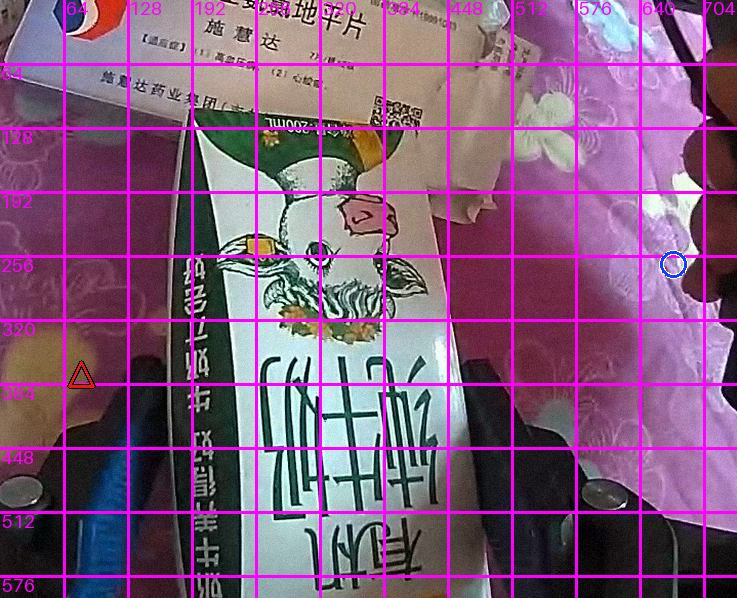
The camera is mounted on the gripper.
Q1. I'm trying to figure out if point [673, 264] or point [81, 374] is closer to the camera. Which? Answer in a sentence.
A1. Looking at point [673, 264] and point [81, 374], what sits nearer the lens is point [81, 374].

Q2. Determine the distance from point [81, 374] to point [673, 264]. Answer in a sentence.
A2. The Euclidean distance from point [81, 374] to point [673, 264] measures 7.2 inches.

